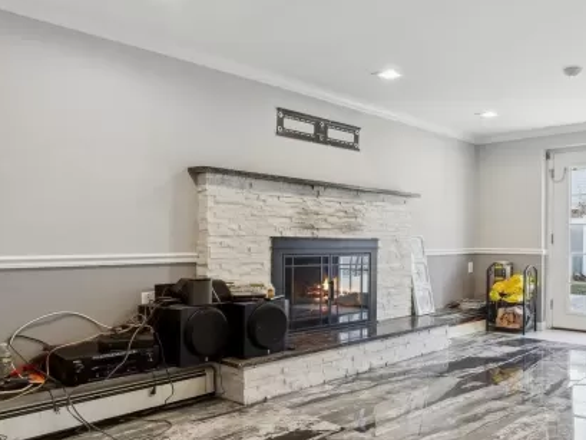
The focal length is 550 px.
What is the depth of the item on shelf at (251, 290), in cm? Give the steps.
Edge pixels: (229, 290), (275, 290)
Physical size ≈ 32.1 cm
Size in the image = 275 - 229 = 46 px
Distance from the camera = focal length × physical size / size in the image = 550 × 32.1 / 46 = 383.8 cm
